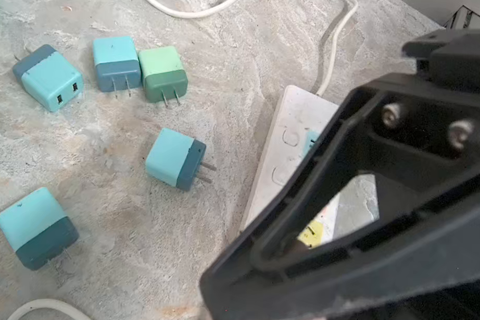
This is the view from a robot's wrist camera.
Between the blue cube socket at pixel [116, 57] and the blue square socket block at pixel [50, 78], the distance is 0.062 meters.
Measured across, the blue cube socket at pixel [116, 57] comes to 0.041 meters.
